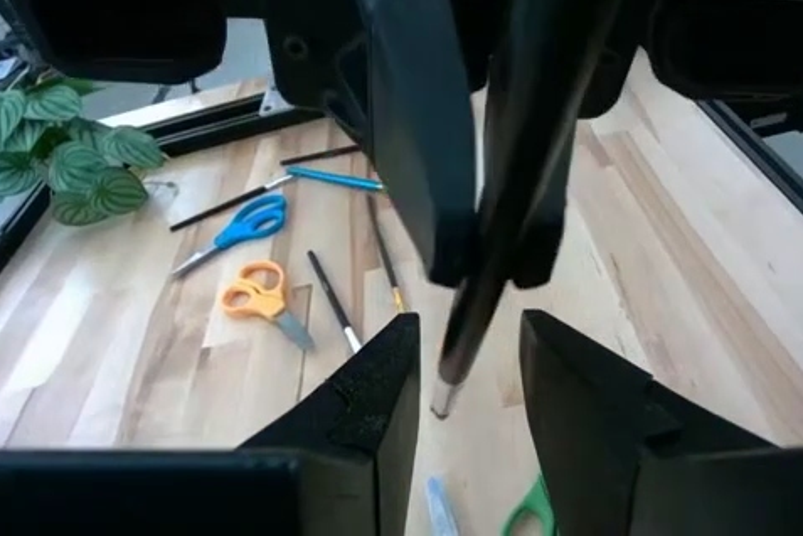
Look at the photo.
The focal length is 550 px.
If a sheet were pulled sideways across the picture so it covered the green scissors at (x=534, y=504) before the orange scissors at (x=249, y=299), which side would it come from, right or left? right
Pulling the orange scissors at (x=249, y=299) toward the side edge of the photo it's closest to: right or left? left
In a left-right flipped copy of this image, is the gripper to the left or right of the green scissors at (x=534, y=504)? right
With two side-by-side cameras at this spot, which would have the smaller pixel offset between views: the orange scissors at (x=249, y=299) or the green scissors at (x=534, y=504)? the orange scissors
